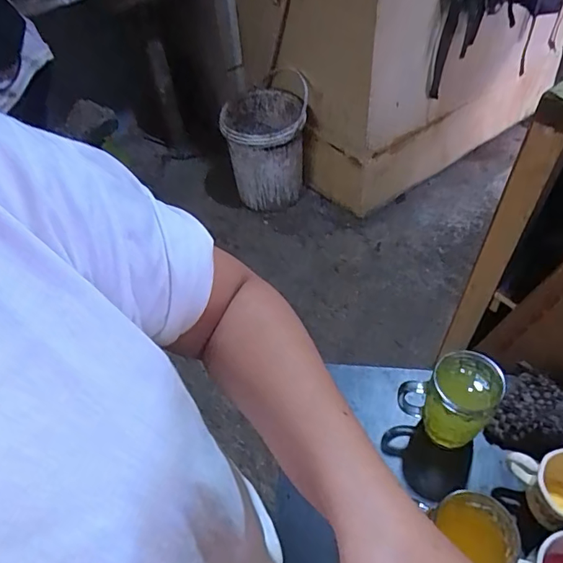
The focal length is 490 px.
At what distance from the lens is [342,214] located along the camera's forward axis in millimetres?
1787

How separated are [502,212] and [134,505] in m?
0.634

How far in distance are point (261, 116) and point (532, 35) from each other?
35.07 inches

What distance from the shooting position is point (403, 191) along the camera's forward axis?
72.94 inches

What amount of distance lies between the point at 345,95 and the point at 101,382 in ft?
4.861

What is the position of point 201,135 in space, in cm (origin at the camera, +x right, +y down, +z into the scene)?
(-31.1, -56.5, 190.7)

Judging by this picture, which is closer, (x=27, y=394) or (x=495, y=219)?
(x=27, y=394)

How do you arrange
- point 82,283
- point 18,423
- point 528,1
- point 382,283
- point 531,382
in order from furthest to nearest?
point 382,283 → point 528,1 → point 531,382 → point 82,283 → point 18,423

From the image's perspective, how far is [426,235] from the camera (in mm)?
1715

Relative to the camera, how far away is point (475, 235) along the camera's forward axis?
5.506 feet

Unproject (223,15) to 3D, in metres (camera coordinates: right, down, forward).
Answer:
(-0.194, -0.890, 1.648)

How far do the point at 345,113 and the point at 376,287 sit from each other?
56.3cm

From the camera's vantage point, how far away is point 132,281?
280 mm

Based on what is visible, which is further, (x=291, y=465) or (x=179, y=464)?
(x=291, y=465)

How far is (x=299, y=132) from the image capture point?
168.9 cm

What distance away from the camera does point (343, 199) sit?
177.7 centimetres

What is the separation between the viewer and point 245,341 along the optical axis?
358 millimetres

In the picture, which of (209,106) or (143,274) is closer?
(143,274)

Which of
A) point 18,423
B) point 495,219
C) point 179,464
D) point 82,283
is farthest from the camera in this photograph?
point 495,219

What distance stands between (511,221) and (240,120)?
1.316 metres

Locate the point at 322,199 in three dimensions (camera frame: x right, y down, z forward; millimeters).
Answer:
(153, -303, 1835)

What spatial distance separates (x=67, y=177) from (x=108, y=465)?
14.1 cm

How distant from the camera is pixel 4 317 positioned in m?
0.207
